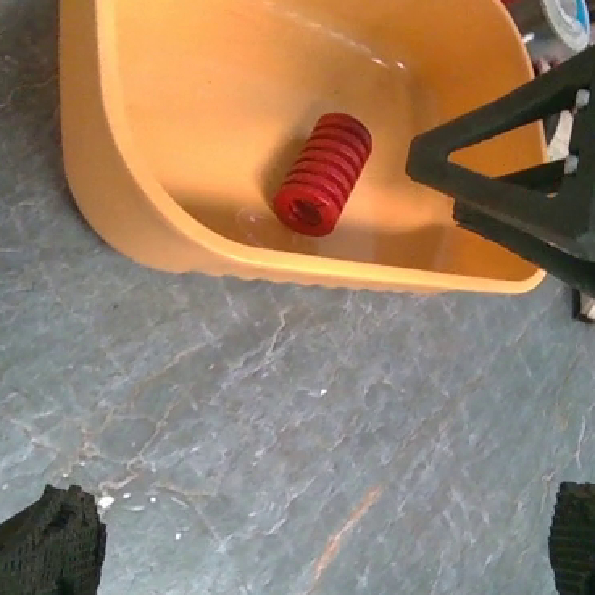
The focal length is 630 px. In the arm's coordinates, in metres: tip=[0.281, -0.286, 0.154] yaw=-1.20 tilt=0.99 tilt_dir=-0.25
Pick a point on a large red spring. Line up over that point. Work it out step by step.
Large red spring: at (318, 183)
Going straight down, the gripper lands at: (36, 534)
Error right in the image ≈ 0.090 m
Error up in the image ≈ 0.146 m
Image right, in the arm's axes = (cos(yaw), sin(yaw)) = (cos(-1.20), sin(-1.20)) = (0.362, -0.932)
Image up, in the arm's axes = (-sin(yaw), cos(yaw)) = (0.932, 0.362)
Move = error right × image right + error up × image up = 0.090 × (0.362, -0.932) + 0.146 × (0.932, 0.362) = (0.169, -0.031) m
Goal = tip + move = (0.281, -0.286) + (0.169, -0.031) = (0.450, -0.317) m
Distance to move = √(0.169² + (-0.031)²) = 0.172 m
Lined up before moving (within 0.02 m)? 0.172 ≥ 0.02, so no
